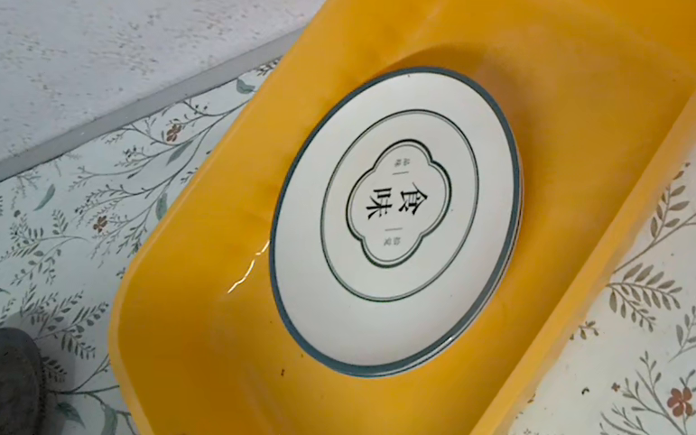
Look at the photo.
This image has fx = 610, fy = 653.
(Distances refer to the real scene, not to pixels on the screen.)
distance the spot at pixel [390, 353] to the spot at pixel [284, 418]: 9.7 cm
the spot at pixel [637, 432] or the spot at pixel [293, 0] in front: The spot at pixel [637, 432]
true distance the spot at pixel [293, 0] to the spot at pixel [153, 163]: 17.7 cm
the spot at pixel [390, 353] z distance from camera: 35.0 cm
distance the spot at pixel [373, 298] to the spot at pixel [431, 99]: 11.9 cm
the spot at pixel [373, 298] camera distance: 37.7 cm
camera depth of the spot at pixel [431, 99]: 38.3 cm
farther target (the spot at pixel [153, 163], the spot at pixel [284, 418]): The spot at pixel [153, 163]
